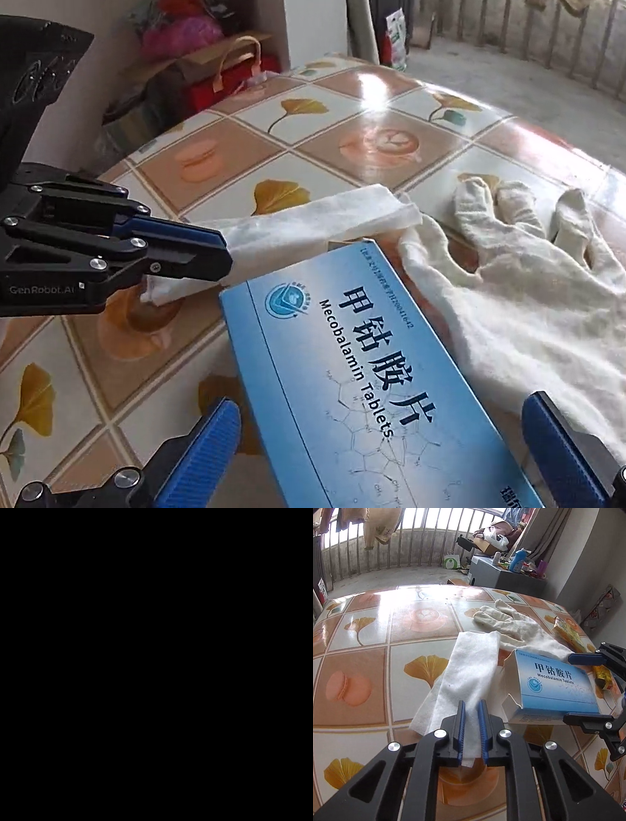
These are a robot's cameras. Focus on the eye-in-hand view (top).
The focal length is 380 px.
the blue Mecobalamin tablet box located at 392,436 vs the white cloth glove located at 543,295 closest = blue Mecobalamin tablet box
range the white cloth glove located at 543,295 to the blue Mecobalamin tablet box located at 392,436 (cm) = 11
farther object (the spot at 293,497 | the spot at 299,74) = spot at 299,74
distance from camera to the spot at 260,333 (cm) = 13
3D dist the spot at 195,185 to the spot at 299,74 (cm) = 22
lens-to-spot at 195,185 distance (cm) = 28
